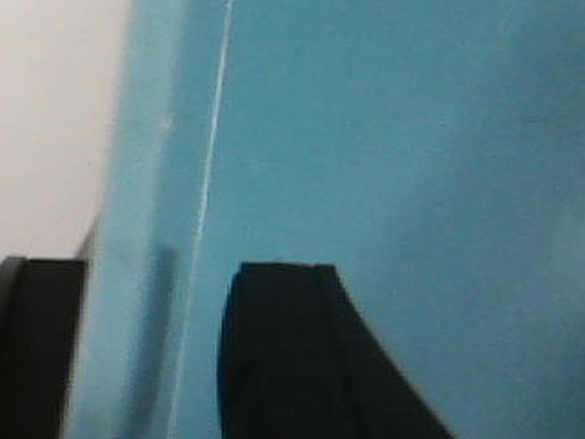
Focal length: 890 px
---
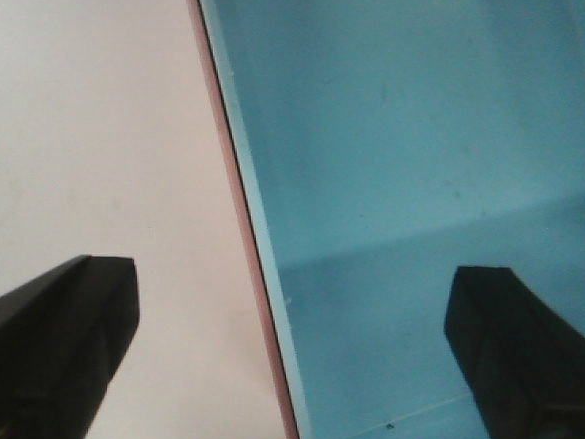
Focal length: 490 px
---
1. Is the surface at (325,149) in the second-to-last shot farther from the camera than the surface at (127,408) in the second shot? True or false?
false
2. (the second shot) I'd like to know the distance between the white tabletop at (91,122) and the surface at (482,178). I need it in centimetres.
roughly 22.9 cm
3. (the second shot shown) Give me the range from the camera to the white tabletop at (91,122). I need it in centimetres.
roughly 27.5 cm
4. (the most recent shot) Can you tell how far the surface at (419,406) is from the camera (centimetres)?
roughly 28.4 cm
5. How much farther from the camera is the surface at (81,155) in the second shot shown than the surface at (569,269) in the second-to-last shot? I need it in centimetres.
9.2 cm
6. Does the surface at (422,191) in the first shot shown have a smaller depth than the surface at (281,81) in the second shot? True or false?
true
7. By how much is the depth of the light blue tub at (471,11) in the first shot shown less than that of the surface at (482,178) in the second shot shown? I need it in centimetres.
12.0 cm
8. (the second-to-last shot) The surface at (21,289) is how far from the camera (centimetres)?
roughly 10.0 cm
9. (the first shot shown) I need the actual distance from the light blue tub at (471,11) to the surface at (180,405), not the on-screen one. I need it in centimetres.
roughly 12.1 cm
